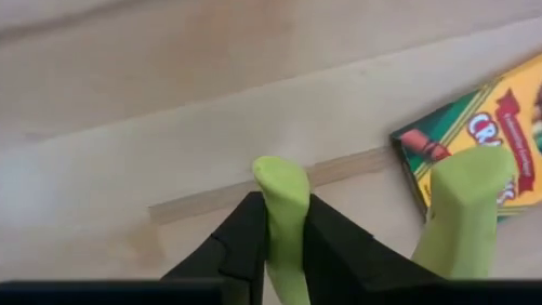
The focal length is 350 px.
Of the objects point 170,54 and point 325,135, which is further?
point 325,135

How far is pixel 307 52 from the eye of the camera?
159mm

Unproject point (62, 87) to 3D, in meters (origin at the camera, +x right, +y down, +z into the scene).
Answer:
(-0.093, -0.029, 0.148)

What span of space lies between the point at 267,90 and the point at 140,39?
0.060 metres

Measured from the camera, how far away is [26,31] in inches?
5.51

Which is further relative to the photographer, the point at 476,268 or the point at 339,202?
the point at 339,202

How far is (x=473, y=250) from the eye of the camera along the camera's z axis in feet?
0.326

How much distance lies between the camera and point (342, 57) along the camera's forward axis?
0.531 ft

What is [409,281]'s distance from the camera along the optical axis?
5.9cm

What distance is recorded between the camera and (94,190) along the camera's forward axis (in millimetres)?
164

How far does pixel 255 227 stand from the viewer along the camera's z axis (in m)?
0.081

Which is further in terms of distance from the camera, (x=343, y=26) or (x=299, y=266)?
(x=343, y=26)

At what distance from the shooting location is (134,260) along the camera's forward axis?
177 mm

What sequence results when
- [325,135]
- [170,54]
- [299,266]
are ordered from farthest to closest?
[325,135], [170,54], [299,266]

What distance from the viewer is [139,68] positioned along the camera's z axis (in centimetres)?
15.1

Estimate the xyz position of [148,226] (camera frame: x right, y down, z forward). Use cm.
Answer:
(-6.2, 3.7, 17.3)

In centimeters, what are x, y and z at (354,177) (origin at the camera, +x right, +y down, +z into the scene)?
(4.2, 1.3, 18.1)

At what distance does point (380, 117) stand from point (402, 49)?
0.108ft

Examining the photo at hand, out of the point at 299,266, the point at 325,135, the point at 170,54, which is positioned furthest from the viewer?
the point at 325,135

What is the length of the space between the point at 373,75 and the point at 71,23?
0.446ft

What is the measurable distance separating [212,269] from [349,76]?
5.00 inches
